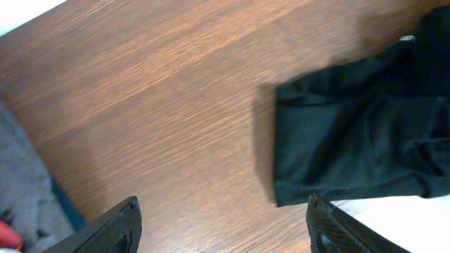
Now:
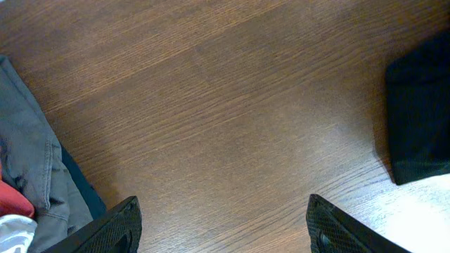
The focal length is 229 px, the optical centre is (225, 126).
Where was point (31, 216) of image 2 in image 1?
[19, 249]
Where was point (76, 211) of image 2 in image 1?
hidden
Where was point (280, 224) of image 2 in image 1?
[270, 242]
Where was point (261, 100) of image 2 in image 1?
[243, 121]
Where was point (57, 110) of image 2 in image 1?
[46, 141]
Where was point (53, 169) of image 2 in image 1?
[41, 201]
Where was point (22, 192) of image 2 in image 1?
[11, 225]
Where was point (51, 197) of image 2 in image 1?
[39, 230]
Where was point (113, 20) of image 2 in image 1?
[97, 53]
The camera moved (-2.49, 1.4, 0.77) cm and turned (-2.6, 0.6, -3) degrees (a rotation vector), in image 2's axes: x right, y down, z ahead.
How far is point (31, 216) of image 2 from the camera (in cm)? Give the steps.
Same point in image 1: (19, 249)
Lens distortion: small
Corrected for the turn = (19, 249) rotated by (2.6, -0.6, 3) degrees = (13, 226)
Shift in x = 13 - 31 = -18 px
Pixels from centre = 13 - 225 = -212 px
Depth = (focal length · move right - pixels from centre · move ahead) / shift = (229 · (-2.49) - (-212) · 0.77) / (-18) = (-570.21 - (-163.24)) / (-18) = -406.97 / (-18) = 22.6 cm
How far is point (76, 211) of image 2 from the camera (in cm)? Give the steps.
Same point in image 1: hidden, so can't triangulate
Depth by eye ≈ 25.1 cm
